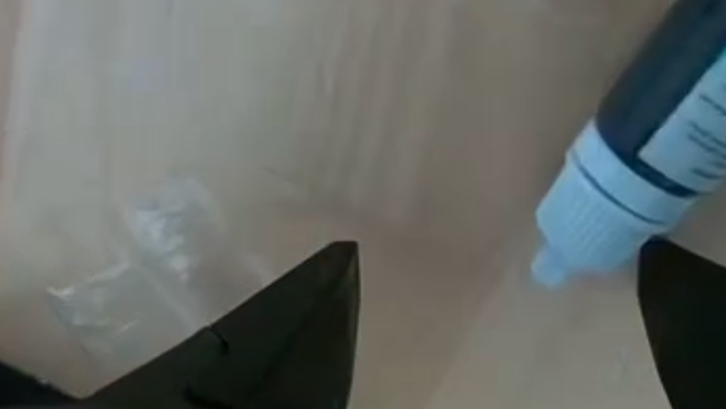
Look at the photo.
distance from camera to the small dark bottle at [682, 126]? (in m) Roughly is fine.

Approx. 0.08 m.

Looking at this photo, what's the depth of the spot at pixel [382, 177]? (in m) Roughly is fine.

Approx. 0.11 m.

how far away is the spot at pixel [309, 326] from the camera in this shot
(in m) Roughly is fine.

Approx. 0.08 m.

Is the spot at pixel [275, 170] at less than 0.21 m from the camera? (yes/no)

Yes.

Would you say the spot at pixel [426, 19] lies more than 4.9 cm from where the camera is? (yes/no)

Yes.

